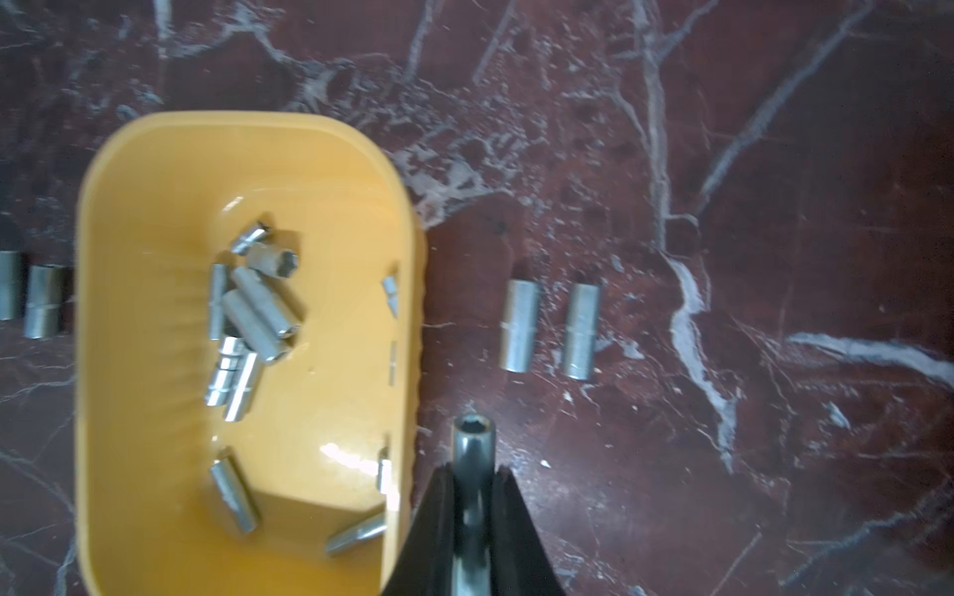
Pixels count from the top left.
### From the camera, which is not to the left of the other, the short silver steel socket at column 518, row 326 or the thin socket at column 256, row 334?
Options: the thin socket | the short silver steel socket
the short silver steel socket

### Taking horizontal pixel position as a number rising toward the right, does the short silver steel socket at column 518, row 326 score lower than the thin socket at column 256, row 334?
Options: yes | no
no

